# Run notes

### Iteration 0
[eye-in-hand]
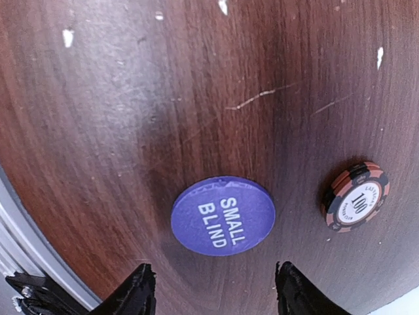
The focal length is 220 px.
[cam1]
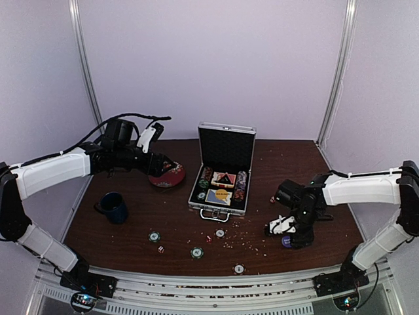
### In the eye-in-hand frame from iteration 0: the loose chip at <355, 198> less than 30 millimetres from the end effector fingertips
Nope.

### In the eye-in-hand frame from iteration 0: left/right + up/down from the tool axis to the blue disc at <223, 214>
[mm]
Right by 3 millimetres; up by 26 millimetres.


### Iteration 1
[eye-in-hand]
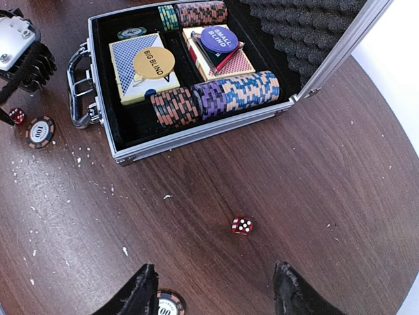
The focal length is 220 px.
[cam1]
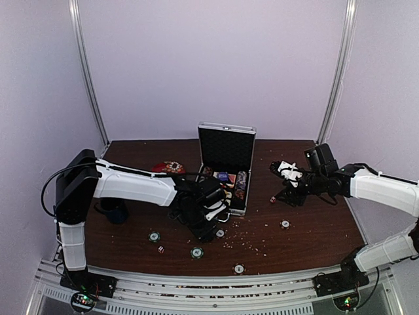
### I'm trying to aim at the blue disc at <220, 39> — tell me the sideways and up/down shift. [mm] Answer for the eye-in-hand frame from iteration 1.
Right by 7 millimetres; up by 118 millimetres.

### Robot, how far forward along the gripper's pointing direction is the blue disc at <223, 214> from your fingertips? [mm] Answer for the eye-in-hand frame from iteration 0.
13 millimetres.

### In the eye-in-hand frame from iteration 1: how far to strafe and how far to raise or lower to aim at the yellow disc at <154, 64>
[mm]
Left by 66 millimetres; up by 89 millimetres.

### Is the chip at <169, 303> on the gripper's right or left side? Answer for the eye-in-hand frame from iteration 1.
Left.

